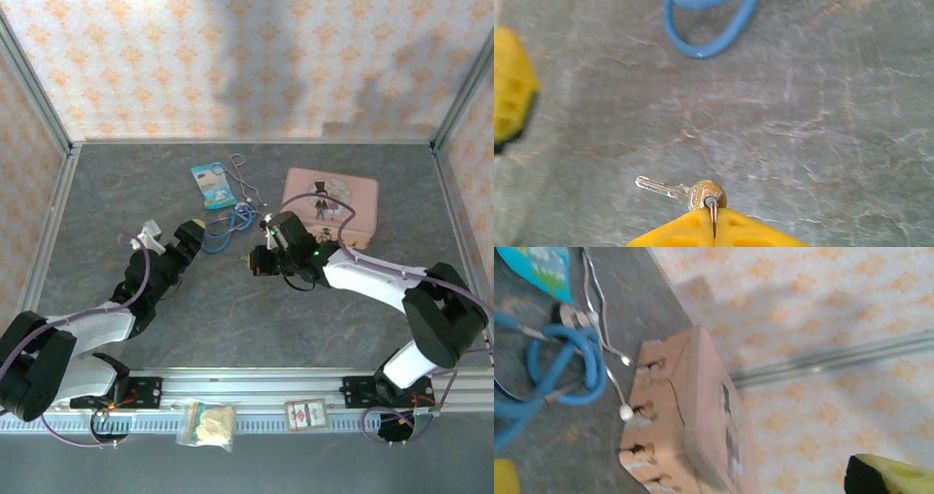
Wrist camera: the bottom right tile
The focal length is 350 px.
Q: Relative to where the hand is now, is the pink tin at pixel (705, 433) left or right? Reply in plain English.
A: The side of the gripper that the pink tin at pixel (705, 433) is on is the right.
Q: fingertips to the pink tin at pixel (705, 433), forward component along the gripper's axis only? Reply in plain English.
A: The pink tin at pixel (705, 433) lies ahead of the gripper tips, along the gripper axis, by 19.7 cm.
